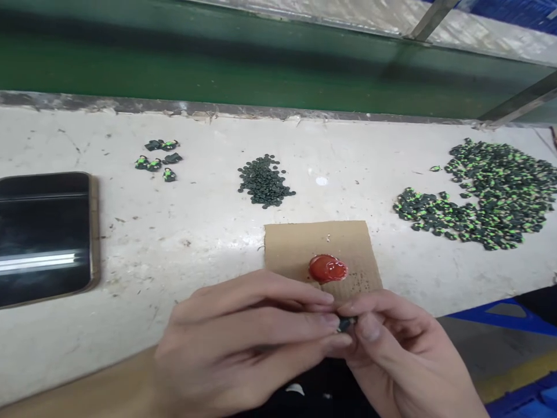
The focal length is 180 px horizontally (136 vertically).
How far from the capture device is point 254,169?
254mm

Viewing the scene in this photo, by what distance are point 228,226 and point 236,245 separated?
31 mm

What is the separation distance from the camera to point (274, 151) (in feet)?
0.901

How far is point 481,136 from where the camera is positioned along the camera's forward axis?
0.381 metres

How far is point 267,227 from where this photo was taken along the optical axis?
0.227m

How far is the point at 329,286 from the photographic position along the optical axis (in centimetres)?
20.7

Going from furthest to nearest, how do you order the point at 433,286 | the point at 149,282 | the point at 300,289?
the point at 433,286, the point at 149,282, the point at 300,289

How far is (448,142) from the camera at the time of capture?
1.151 feet

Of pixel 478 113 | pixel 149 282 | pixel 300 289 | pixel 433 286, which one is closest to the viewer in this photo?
pixel 300 289

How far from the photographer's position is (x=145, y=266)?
19.2cm

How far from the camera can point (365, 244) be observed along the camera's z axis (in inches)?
9.25

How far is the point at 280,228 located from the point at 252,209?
4.8 cm

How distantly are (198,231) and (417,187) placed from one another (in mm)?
340

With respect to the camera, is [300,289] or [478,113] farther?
[478,113]

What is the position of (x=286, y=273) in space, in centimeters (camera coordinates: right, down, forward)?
(0.9, 9.8, 20.9)

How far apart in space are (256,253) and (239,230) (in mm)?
41

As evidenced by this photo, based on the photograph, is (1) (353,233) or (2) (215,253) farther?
(1) (353,233)

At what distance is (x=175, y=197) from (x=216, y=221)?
0.208 feet

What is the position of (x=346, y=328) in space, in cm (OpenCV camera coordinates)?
(3.9, 9.0, 10.1)

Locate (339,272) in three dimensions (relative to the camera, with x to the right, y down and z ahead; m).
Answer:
(0.063, 0.088, 0.186)

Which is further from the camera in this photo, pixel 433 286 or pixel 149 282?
pixel 433 286

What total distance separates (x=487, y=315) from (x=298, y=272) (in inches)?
42.27

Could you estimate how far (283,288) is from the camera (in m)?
0.105
